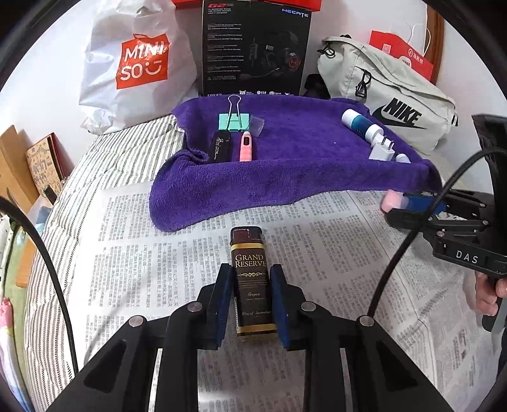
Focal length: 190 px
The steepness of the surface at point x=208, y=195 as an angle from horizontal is 69°.
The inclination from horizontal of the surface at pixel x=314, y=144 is 1°.
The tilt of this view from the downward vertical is 43°.
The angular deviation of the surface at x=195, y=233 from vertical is 90°.
